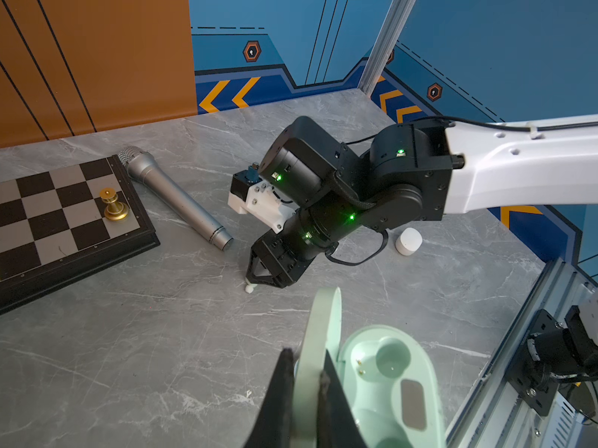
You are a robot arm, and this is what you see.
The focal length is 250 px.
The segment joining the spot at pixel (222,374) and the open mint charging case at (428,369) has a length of 0.298 m.
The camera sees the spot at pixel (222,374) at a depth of 0.327 m.
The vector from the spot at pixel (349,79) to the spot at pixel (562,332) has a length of 0.803 m.
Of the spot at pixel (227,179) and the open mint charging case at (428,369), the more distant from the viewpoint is the spot at pixel (227,179).
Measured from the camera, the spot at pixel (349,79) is 0.835 m away.
